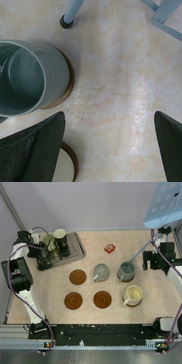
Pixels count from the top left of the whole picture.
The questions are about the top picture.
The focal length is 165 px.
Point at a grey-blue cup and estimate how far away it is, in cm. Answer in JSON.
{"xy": [15, 78], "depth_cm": 26.3}
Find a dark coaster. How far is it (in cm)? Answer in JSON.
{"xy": [71, 79], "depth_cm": 27.4}
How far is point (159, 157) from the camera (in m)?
0.299
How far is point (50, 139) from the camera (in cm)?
11.1
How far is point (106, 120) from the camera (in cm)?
29.1
